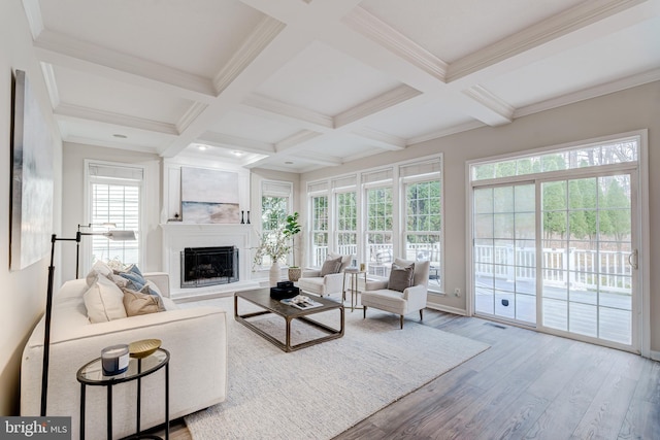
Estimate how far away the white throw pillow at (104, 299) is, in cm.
211.7
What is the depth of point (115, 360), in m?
1.55
